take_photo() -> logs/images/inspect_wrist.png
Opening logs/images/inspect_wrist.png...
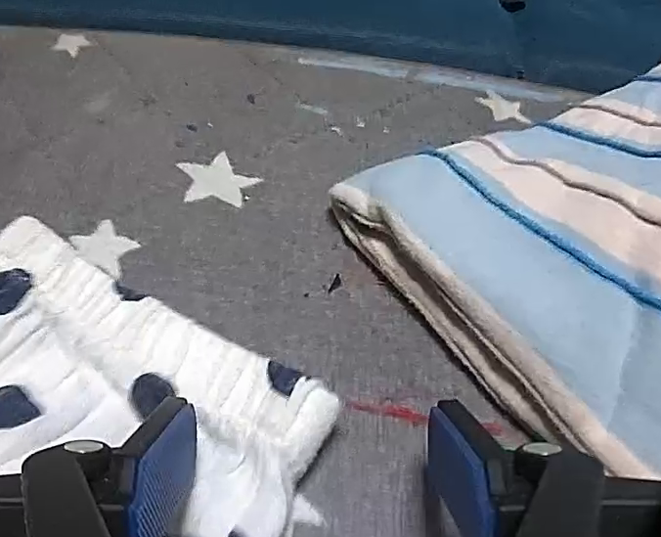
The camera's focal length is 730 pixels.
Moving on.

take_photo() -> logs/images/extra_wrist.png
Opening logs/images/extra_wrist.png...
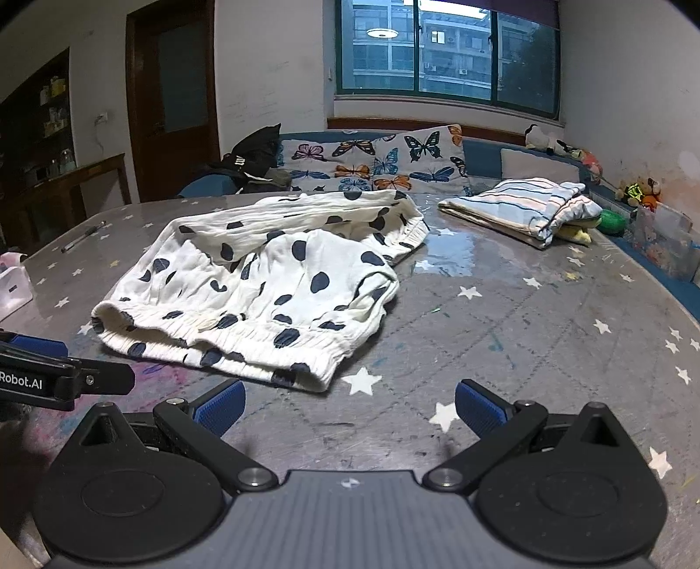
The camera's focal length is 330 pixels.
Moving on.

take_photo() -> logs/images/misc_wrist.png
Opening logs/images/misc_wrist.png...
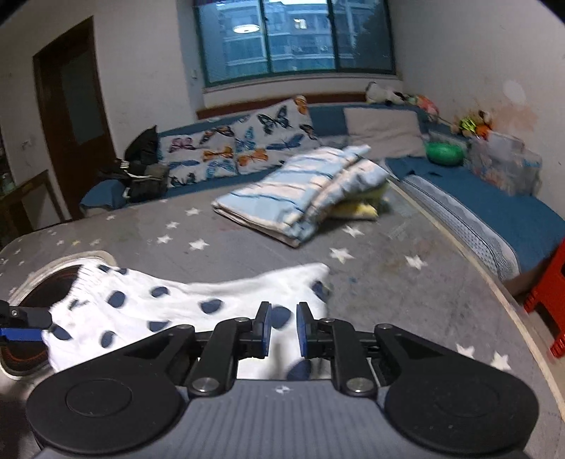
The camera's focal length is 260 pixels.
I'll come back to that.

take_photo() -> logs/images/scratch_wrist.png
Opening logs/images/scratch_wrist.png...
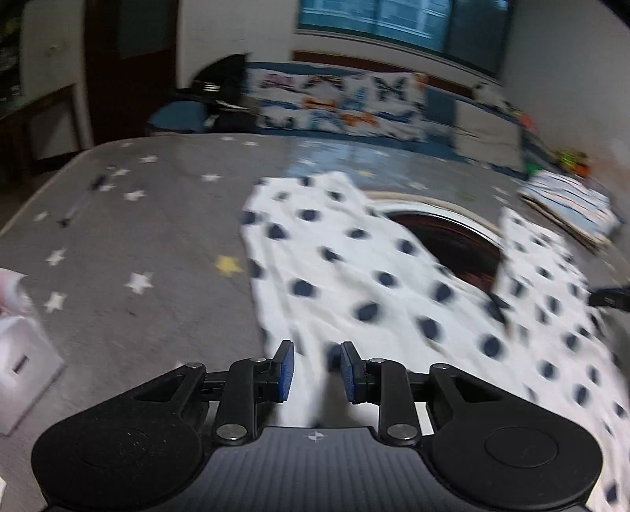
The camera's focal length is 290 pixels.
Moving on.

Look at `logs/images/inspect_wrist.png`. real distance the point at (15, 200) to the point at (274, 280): 10 centimeters
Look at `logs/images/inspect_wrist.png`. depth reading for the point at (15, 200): 24 centimeters
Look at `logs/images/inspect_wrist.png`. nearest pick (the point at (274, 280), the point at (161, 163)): The point at (274, 280)
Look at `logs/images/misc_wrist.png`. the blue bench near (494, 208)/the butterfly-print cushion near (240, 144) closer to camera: The blue bench
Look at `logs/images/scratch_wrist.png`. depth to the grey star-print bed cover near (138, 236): 24 centimeters
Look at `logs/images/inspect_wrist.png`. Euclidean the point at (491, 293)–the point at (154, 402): 10 centimeters
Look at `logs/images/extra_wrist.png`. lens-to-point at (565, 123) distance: 216 centimeters
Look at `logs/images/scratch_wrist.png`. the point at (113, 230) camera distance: 25 centimeters
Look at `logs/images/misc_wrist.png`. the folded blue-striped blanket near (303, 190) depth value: 33 centimeters
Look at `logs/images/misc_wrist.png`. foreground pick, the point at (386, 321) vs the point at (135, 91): The point at (386, 321)
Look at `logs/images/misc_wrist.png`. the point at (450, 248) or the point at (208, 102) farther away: The point at (208, 102)
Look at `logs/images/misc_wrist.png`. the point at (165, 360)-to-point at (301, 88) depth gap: 215 centimeters
